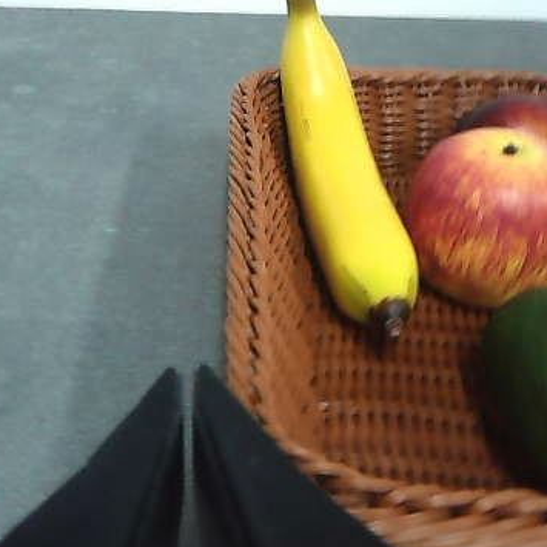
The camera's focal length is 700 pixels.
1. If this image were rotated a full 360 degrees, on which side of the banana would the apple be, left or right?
Right.
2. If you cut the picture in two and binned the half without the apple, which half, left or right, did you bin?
Left.
